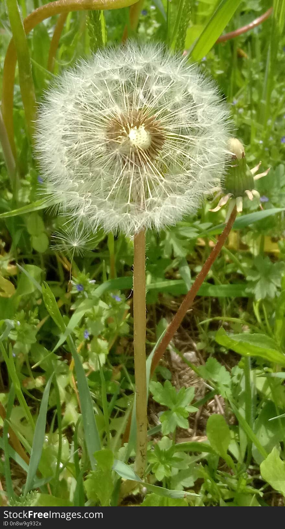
distance from camera to the grass blade near <80, 376>:
0.180 m
the white dandelion puff_width:
0.050 m
distance from camera to the curved brown stem near <192, 294>:
0.190 m
camera depth of the white dandelion puff:
0.174 m
